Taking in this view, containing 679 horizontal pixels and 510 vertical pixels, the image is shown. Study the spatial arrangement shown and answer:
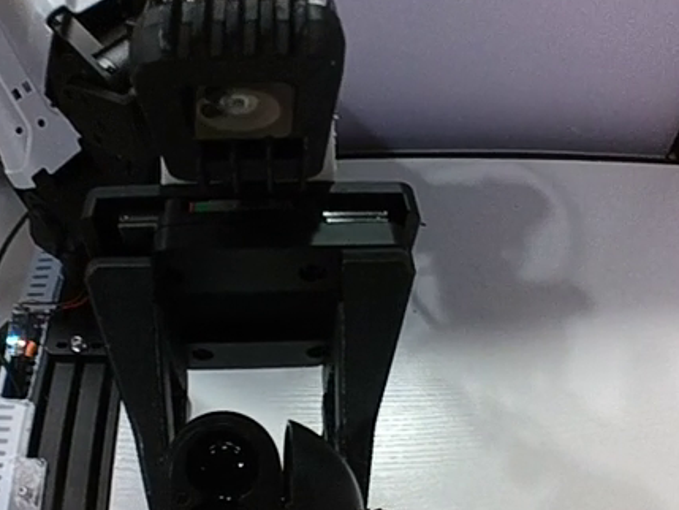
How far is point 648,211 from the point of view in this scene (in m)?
0.588

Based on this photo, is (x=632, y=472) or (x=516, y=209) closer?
(x=632, y=472)

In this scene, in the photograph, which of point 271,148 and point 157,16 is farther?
point 271,148

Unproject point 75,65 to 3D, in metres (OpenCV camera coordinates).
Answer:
(-0.122, -0.088, 0.220)

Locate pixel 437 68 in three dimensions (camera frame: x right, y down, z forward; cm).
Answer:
(11.4, -21.5, 59.4)

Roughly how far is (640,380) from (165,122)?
0.492 metres

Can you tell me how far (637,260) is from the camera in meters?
0.538

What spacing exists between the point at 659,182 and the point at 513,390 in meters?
0.387

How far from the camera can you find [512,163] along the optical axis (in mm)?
631

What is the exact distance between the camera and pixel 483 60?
58.9 centimetres

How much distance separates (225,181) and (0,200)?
1.948ft

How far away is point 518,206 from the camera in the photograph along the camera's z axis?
58.3 cm

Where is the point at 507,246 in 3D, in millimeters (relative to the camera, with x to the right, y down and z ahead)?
(174, -9, 545)

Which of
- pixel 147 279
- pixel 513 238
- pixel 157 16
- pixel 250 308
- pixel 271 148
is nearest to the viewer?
pixel 157 16

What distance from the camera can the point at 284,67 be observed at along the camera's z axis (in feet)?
0.270

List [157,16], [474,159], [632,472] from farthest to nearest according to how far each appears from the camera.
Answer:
[474,159] > [632,472] > [157,16]

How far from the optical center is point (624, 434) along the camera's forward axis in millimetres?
411

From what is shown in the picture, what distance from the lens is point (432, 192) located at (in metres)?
0.593

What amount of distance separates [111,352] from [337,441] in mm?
62

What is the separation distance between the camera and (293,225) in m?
0.148

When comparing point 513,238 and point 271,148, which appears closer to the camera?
point 271,148

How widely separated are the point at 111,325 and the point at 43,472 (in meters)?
0.341

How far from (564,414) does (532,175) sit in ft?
0.999
